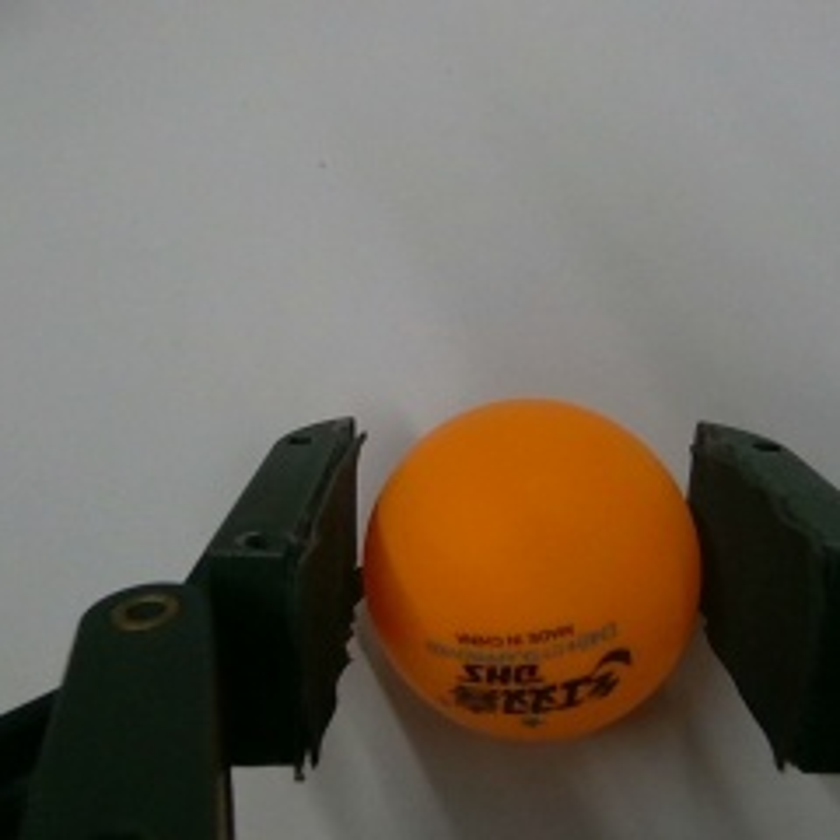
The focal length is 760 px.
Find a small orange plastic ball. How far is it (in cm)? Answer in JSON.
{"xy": [533, 565], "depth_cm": 6.5}
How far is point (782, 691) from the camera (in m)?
0.070
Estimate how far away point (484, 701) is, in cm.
6.8
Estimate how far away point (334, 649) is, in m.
0.077
